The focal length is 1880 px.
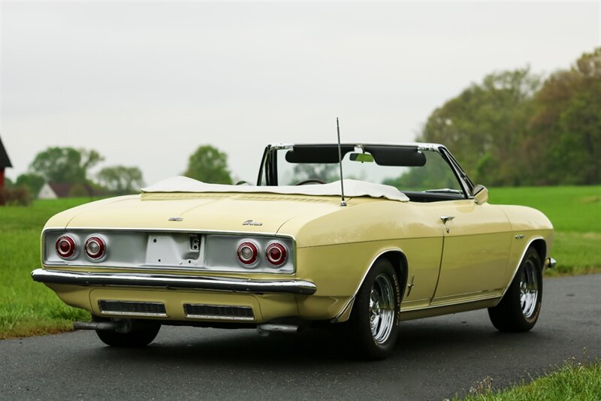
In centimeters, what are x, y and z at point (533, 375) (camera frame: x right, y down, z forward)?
(143, 107, 1147)

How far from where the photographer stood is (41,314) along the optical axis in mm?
16012

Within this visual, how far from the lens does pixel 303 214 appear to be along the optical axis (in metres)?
11.1

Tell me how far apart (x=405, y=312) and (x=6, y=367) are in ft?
9.42

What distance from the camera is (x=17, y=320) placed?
15152mm

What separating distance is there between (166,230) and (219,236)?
0.36 metres

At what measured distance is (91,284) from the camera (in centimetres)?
1133

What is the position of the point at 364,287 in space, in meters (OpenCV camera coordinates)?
(0.40, 0.54, 11.61)

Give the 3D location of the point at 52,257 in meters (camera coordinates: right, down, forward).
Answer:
(-1.55, 0.36, 11.70)

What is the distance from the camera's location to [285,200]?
11.9m

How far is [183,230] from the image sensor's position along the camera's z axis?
433 inches

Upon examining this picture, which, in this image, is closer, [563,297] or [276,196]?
[276,196]

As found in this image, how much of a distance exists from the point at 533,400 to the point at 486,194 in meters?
5.93

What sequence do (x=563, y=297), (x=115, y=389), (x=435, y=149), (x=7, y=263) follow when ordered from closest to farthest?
(x=115, y=389)
(x=435, y=149)
(x=563, y=297)
(x=7, y=263)

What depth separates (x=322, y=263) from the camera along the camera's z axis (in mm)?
10937

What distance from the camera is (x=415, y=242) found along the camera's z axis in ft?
41.3

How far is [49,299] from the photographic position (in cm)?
1790

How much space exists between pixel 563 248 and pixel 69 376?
30938 millimetres

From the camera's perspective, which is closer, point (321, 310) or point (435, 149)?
point (321, 310)

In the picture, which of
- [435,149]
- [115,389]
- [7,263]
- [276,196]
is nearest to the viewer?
[115,389]

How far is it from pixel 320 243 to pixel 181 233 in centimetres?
84

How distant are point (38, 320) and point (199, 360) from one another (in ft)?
12.3

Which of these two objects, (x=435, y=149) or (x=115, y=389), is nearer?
(x=115, y=389)
